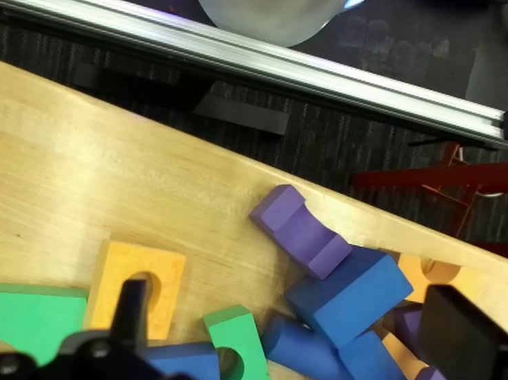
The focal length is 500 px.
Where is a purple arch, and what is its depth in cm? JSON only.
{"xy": [303, 231], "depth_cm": 42.4}
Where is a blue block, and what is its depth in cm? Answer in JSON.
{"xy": [362, 301], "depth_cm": 38.2}
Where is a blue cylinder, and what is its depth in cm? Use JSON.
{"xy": [307, 355], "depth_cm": 41.8}
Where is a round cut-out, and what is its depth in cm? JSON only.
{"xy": [254, 355], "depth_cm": 41.7}
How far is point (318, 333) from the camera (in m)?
0.405
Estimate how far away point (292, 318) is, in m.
0.460
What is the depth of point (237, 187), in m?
0.445
